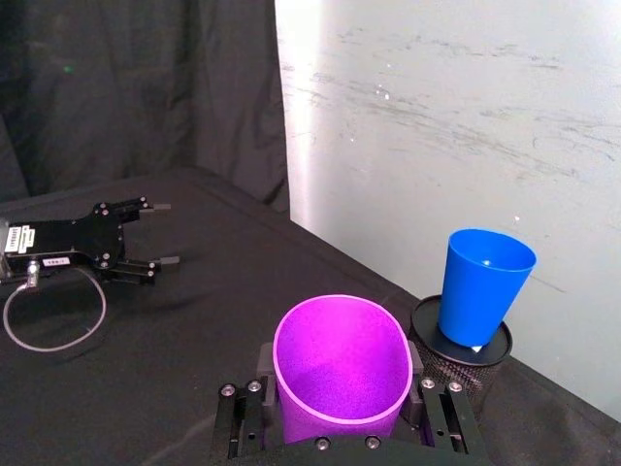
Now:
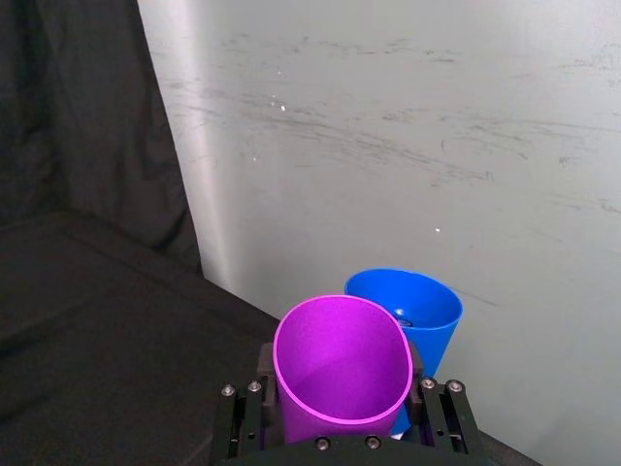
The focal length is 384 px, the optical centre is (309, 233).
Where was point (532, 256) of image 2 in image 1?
[605, 250]
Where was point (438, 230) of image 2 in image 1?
[517, 218]
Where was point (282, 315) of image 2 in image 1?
hidden
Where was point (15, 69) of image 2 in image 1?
[175, 48]
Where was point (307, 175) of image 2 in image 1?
[400, 158]
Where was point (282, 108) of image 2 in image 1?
[386, 96]
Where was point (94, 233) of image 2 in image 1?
[218, 187]
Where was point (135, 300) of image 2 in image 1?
[258, 241]
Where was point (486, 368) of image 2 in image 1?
[545, 349]
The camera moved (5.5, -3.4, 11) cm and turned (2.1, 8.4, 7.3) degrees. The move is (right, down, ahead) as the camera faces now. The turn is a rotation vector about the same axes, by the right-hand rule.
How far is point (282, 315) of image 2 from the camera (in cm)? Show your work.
In image 1: hidden, so can't triangulate
Depth by eye ≈ 94.6 cm
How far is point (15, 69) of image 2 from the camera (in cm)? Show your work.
In image 1: (175, 48)
Lens distortion: small
With the camera's turn undone = (175, 48) rotated by (-2.1, -8.4, -7.3) degrees = (88, 76)
Parallax in x = 88 - 15 = 73 px
Pixels from centre = 88 - 309 = -221 px
Depth = (focal length * move right - pixels from centre * move ahead) / parallax = (384 * 5.5 - (-221) * 11) / 73 = (2112 - (-2431)) / 73 = 4543 / 73 = 62.2 cm
